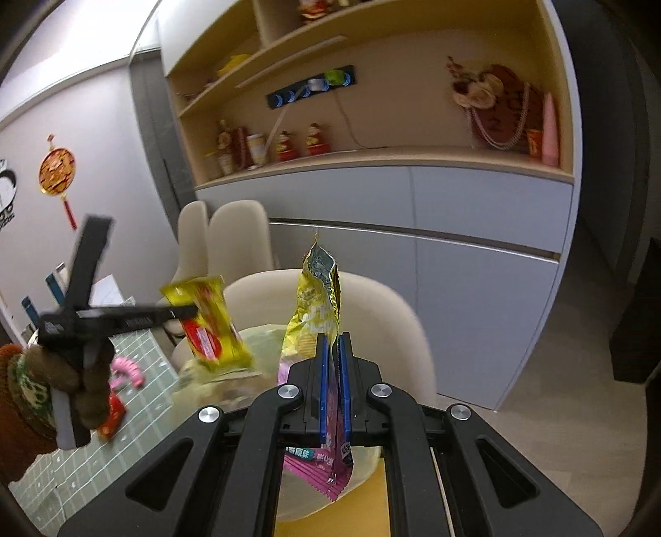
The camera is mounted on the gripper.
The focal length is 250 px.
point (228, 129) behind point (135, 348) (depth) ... 0.787 metres
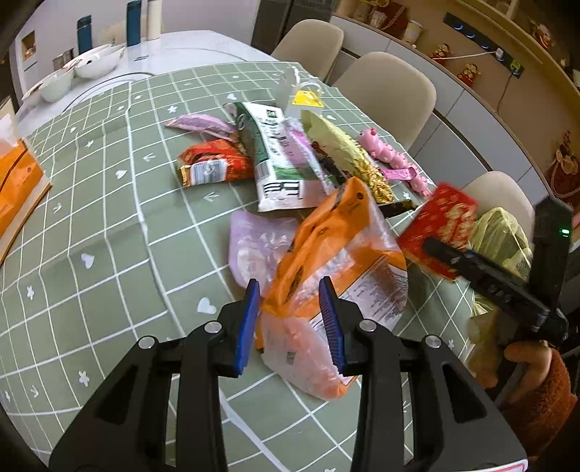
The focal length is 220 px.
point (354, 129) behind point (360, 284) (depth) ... 0.187 metres
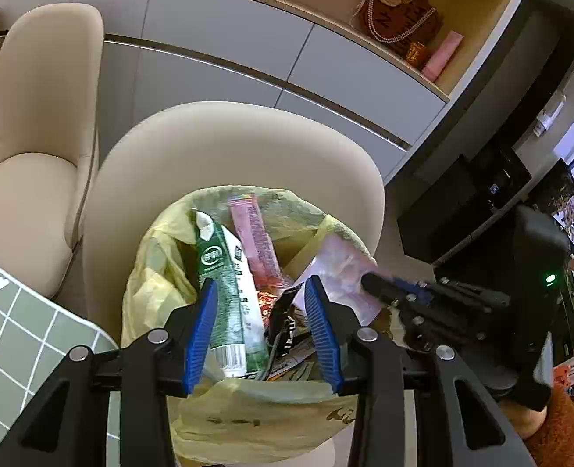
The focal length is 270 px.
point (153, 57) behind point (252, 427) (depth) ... 0.367 metres
